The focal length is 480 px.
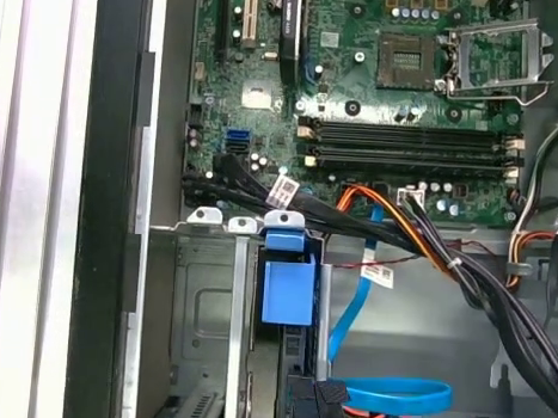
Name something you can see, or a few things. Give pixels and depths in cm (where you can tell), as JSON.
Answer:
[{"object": "blue latch", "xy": [288, 290], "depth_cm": 20.0}, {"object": "disk", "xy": [293, 363], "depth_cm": 20.3}, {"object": "flat blue cable", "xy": [388, 393]}]

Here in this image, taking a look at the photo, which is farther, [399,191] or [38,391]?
[38,391]

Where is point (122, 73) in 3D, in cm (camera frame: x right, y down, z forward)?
(-6.3, -5.5, 19.3)

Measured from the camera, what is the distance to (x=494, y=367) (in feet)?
0.96

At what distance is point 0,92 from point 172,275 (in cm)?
20.3

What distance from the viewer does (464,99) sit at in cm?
34.5

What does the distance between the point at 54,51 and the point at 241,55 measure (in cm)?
15.4

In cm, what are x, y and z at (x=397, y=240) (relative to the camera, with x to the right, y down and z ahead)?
(7.3, 2.0, 29.1)

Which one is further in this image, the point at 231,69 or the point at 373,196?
the point at 231,69

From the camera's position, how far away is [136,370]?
0.19 meters

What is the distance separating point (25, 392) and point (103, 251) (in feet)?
0.80

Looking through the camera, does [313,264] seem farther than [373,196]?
No

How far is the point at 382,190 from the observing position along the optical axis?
1.039ft

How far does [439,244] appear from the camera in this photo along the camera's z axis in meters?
0.29

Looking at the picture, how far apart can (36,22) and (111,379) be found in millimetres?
320

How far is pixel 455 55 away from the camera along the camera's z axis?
0.35 meters

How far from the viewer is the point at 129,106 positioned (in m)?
0.19

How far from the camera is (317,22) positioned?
358mm
